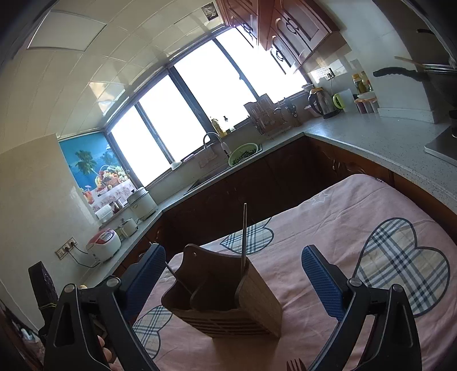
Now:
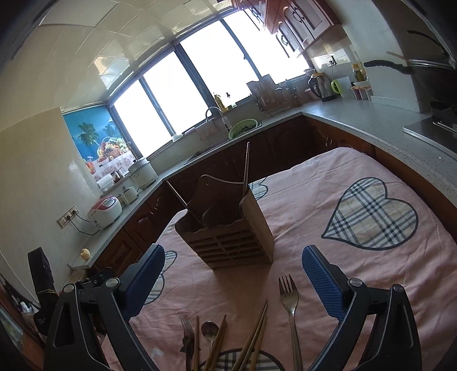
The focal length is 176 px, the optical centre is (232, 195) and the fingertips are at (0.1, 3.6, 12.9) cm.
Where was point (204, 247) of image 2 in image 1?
[198, 323]
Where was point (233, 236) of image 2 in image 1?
[231, 321]
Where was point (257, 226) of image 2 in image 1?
[260, 308]
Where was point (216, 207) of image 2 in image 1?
[209, 282]
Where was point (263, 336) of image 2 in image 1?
out of view
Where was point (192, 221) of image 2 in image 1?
[183, 293]
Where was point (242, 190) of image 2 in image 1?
[240, 264]
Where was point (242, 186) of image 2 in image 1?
[239, 261]
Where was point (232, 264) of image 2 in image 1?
[233, 336]
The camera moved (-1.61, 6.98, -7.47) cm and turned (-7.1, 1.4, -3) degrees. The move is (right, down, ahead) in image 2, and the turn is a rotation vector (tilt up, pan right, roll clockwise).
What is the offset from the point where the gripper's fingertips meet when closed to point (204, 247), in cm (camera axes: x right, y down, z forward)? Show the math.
Same point in image 1: (198, 323)
Lens distortion: too large to triangulate
Depth by eye ≈ 30.9 cm
Right of the camera ≈ -5.1 cm
Down from the camera ≈ 9.5 cm
From the fingertips = (right, down, depth) − fingertips = (-5.1, 9.5, 30.9) − (0.1, 3.6, 12.9) = (-5.2, 5.9, 18.0) cm
Between the fingers? no
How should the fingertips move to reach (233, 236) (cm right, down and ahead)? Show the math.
Same point in image 1: (231, 321)
Lens distortion: too large to triangulate
Depth by eye ≈ 27.4 cm
Right of the camera ≈ 0.3 cm
Down from the camera ≈ 6.5 cm
From the fingertips = (right, down, depth) − fingertips = (0.3, 6.5, 27.4) − (0.1, 3.6, 12.9) = (0.2, 2.9, 14.5) cm
Between the fingers? no
